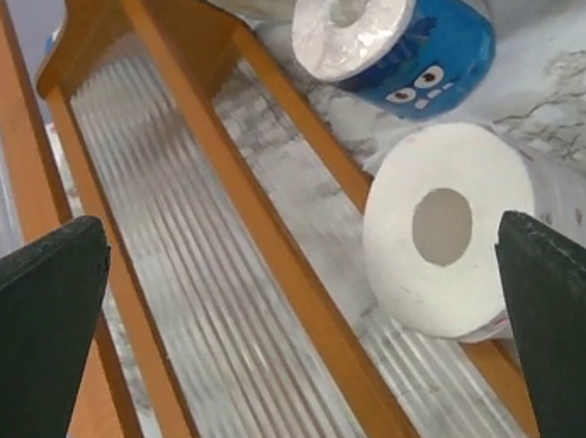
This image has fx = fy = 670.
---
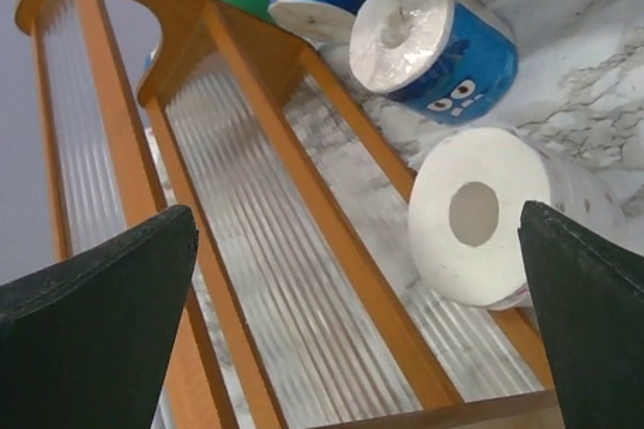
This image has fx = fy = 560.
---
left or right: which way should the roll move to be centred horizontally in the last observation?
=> Left
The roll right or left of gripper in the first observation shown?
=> Right
